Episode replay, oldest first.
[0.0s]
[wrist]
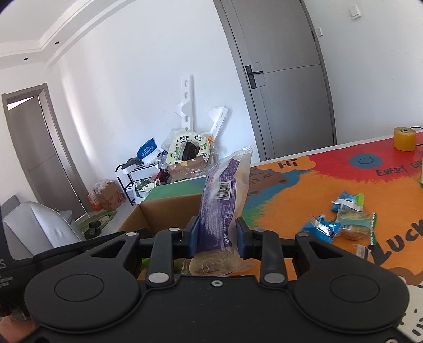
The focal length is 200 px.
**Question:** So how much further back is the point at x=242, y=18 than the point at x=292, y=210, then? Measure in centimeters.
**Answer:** 108 centimetres

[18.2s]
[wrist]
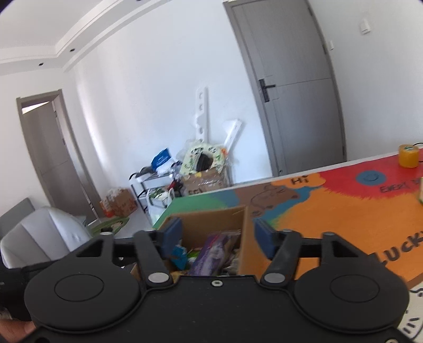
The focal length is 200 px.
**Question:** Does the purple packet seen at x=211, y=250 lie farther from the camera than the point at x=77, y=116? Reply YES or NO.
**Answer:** NO

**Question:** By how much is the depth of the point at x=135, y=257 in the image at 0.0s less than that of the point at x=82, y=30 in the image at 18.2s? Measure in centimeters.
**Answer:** 133 centimetres

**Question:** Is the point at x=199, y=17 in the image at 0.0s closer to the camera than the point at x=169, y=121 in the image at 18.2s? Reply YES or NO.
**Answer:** YES

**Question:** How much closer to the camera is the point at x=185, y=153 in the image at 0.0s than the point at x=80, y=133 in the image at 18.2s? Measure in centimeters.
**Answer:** 46 centimetres

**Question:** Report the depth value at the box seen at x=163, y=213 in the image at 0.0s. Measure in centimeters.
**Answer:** 31 centimetres

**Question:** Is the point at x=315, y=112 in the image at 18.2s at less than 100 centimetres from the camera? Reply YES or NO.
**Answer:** NO

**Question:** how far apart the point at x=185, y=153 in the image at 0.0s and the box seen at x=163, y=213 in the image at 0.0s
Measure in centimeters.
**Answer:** 151 centimetres

